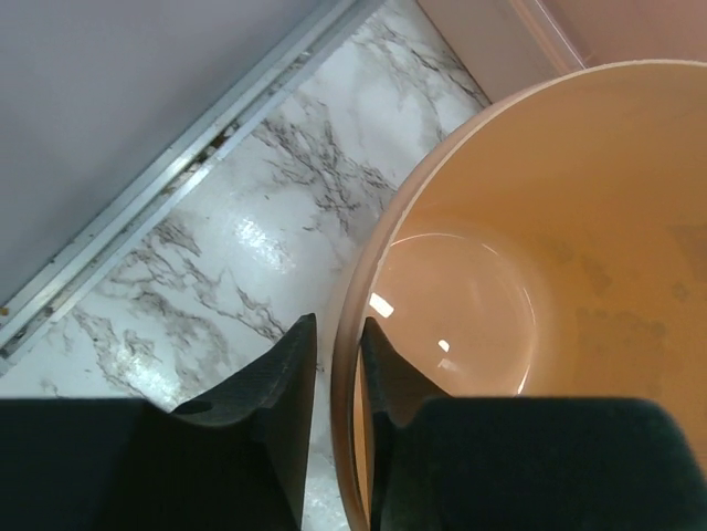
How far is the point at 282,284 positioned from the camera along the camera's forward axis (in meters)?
0.361

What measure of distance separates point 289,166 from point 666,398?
303 mm

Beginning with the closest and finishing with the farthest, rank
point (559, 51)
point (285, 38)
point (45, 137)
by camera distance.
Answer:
point (45, 137) < point (559, 51) < point (285, 38)

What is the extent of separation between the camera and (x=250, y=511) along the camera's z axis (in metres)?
0.067

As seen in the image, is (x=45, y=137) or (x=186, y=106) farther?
(x=186, y=106)

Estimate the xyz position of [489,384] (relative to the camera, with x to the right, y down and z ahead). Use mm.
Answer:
(79, 67, 257)

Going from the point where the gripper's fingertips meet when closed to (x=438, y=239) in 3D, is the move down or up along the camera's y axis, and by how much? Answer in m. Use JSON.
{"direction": "up", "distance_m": 0.037}

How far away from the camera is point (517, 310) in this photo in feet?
0.850

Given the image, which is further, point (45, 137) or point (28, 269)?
point (28, 269)

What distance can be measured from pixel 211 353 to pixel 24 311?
148mm

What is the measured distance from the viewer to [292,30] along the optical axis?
0.384m

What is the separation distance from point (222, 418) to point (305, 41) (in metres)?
0.398

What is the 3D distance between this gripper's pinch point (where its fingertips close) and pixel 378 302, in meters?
0.094

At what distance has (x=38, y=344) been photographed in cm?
32.2

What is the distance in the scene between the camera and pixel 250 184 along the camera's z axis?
359mm

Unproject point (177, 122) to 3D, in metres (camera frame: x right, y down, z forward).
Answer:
(-0.146, -0.120, 0.348)

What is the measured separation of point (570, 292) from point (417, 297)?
0.295 ft

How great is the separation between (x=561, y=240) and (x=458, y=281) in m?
0.061

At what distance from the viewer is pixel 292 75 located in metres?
0.378

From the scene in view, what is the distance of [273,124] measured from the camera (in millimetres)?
366

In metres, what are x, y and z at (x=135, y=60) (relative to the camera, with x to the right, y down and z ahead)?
(-0.130, -0.123, 0.250)

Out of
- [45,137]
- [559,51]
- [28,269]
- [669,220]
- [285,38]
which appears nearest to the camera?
[669,220]

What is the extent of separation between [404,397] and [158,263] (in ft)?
1.026

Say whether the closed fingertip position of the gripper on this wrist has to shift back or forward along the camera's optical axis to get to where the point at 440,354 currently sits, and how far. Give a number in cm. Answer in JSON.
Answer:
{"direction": "forward", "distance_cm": 10.0}

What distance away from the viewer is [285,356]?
4.06 inches

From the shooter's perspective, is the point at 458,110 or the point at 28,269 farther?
the point at 458,110

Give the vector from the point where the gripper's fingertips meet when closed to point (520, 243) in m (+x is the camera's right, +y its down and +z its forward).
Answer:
(0.101, -0.034, 0.100)
